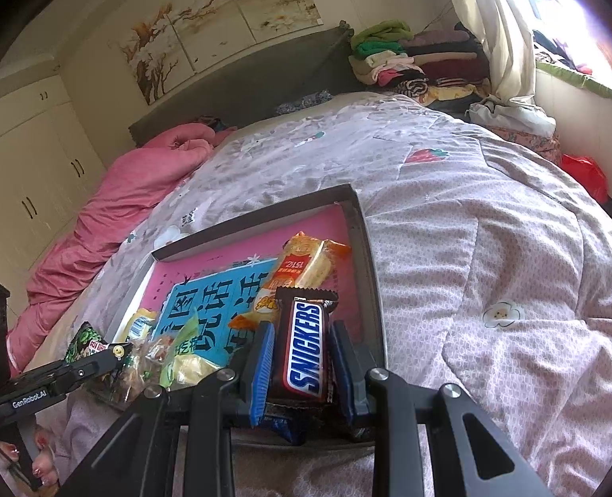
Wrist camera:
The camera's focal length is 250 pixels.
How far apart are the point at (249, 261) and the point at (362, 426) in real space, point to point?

Roughly 21.4 centimeters in a straight line.

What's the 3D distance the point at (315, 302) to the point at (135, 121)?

Roughly 278.5 centimeters.

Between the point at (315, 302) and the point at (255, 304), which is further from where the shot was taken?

The point at (255, 304) is further away.

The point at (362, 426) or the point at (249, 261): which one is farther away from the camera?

The farther one is the point at (249, 261).

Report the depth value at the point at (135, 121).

Estimated at 181.1 centimeters.

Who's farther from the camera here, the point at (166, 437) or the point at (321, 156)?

The point at (321, 156) is farther.

